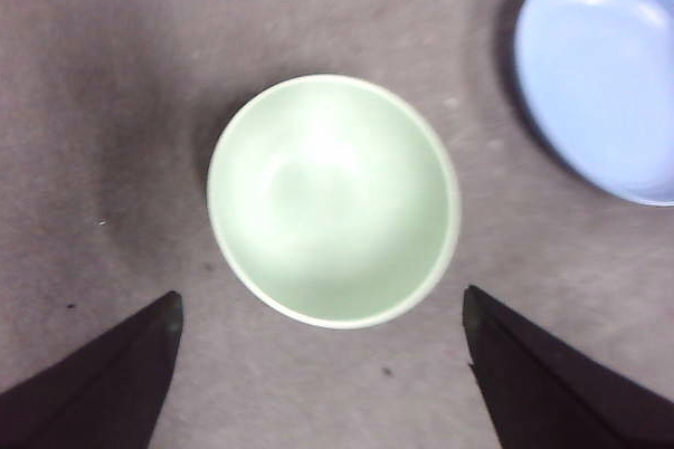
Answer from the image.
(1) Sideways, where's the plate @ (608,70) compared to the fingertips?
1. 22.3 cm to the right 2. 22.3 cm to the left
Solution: 1
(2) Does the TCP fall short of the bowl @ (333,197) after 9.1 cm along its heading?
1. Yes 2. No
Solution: 1
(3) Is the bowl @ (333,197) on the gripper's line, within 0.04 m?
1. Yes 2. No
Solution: 2
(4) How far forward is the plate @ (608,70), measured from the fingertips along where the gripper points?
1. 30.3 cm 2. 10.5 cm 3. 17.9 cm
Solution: 1
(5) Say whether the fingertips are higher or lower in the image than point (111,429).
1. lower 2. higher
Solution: 2
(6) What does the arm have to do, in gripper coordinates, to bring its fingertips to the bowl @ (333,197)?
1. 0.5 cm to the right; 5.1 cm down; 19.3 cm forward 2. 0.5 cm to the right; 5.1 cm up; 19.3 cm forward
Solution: 1
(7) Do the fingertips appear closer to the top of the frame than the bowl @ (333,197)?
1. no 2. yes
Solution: 1
